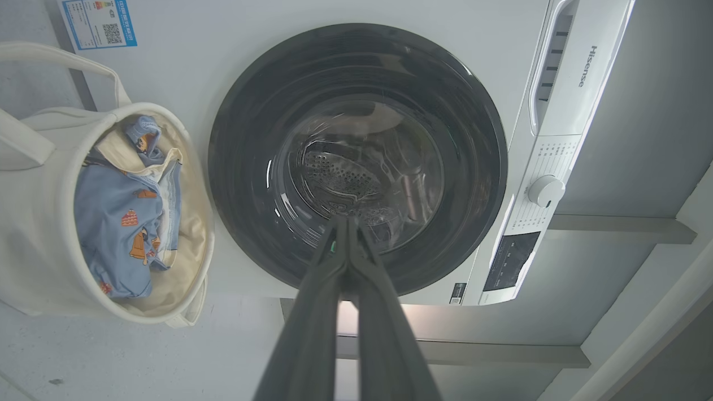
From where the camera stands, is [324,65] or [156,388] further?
[156,388]

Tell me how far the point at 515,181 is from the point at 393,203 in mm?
214

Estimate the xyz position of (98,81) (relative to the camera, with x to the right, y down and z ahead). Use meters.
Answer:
(-0.421, -0.194, 0.430)

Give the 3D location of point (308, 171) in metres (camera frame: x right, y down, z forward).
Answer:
(-0.090, -0.054, 0.525)

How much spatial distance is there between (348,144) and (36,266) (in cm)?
43.0

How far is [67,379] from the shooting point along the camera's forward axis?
45.2 cm

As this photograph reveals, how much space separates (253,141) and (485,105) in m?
0.347

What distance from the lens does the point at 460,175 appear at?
18.44 inches

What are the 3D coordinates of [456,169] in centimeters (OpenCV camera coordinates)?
(16.4, -5.2, 46.6)

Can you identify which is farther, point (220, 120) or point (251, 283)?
point (251, 283)

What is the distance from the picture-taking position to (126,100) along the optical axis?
34.5 cm

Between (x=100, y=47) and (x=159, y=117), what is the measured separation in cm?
15.6

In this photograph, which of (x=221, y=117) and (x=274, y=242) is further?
(x=274, y=242)

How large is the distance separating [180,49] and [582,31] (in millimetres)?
570

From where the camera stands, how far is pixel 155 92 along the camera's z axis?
427 millimetres

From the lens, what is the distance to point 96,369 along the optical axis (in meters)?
0.511

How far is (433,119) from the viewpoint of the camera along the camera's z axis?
43.0 cm

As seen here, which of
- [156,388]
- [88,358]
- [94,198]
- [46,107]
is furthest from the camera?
[156,388]

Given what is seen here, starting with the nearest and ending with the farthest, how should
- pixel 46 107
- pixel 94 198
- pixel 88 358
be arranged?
pixel 94 198 < pixel 46 107 < pixel 88 358

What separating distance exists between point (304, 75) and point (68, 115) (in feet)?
1.009

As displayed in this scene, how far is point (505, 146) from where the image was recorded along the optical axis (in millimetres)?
422

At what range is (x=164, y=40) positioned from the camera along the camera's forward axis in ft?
1.275

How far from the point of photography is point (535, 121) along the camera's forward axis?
0.435 metres
